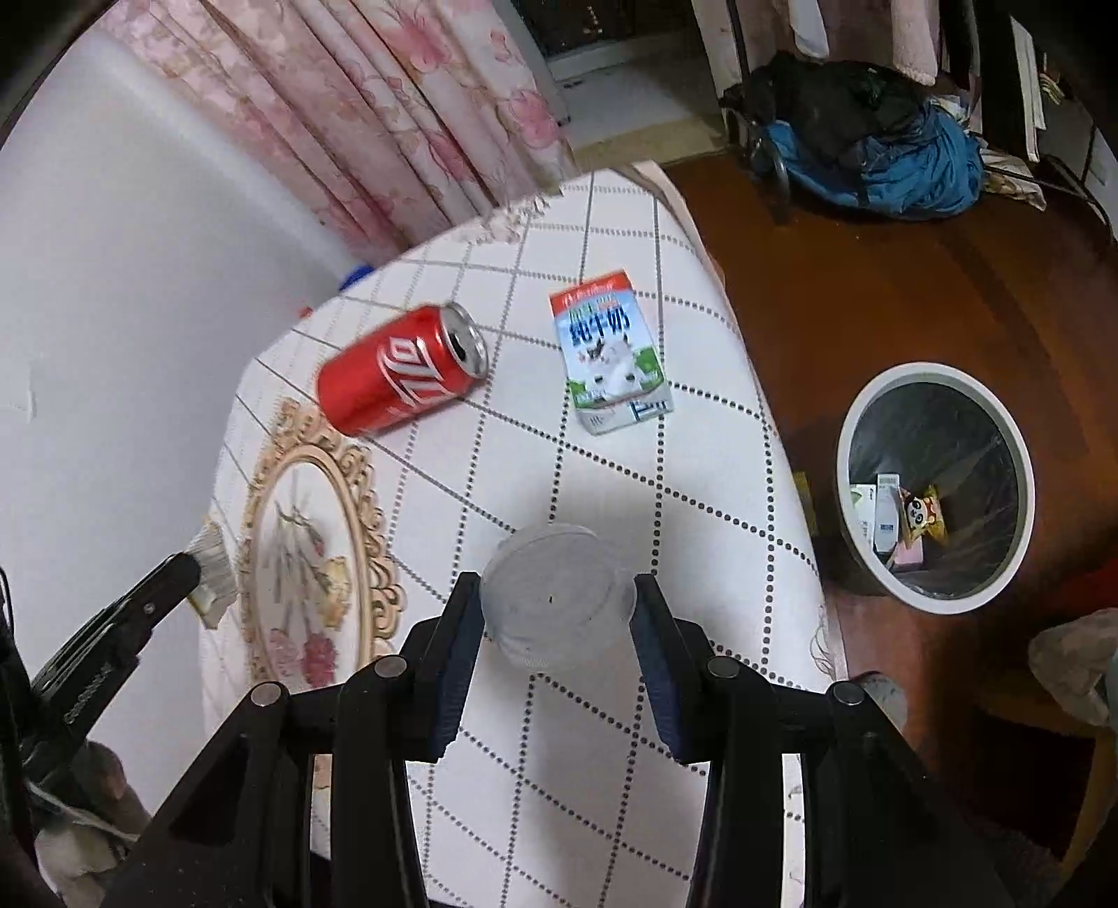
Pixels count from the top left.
The physical width of the milk carton at [615, 376] comes out to 4.7 cm.
The camera depth at the milk carton at [615, 376] is 20.5 cm.
